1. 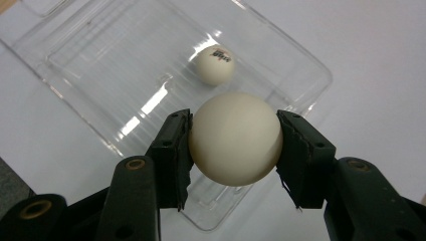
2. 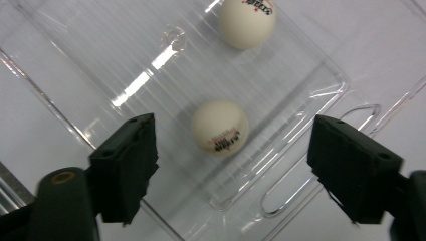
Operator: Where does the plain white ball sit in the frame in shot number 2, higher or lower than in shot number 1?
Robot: Lower
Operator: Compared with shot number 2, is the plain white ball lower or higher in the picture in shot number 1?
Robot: Higher
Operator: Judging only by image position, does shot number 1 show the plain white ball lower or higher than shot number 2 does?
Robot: Higher
